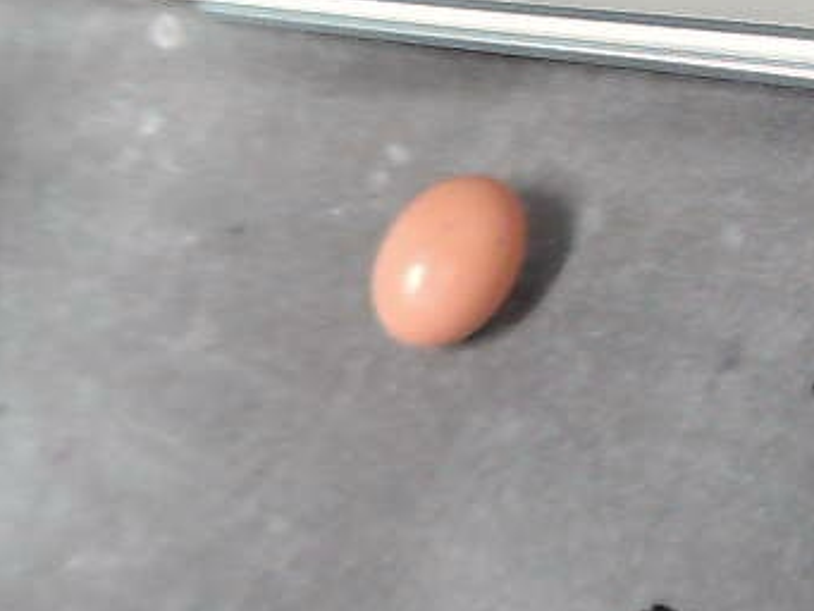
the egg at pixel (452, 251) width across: 5 cm
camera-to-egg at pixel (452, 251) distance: 33 cm
